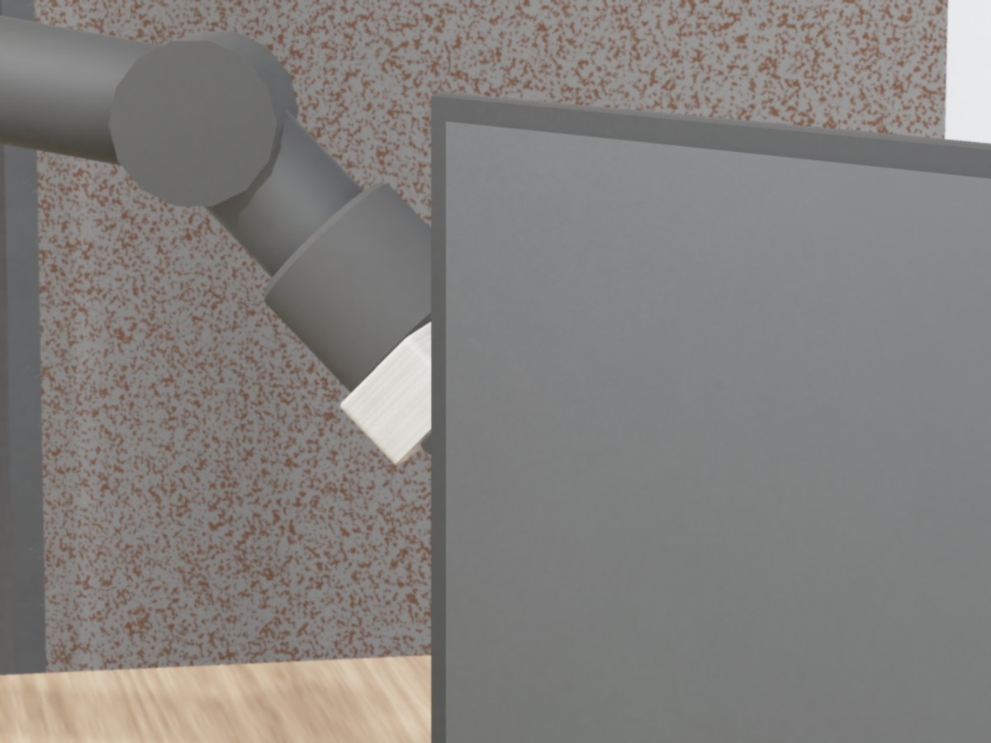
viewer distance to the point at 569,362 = 108 centimeters.
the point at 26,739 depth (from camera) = 188 centimeters.
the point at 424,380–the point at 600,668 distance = 26 centimeters.
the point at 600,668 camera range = 109 centimeters.
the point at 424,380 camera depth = 132 centimeters.
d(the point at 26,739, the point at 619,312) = 90 centimeters.
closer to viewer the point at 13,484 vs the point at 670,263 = The point at 670,263.
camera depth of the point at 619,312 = 106 centimeters.
